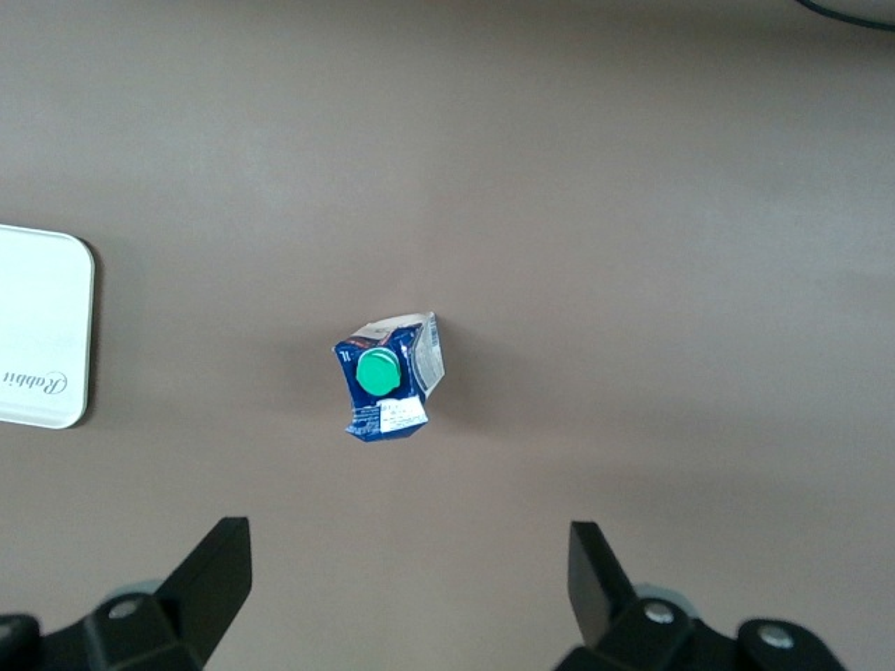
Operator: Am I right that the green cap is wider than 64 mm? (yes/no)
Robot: no
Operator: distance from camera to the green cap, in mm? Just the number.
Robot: 409
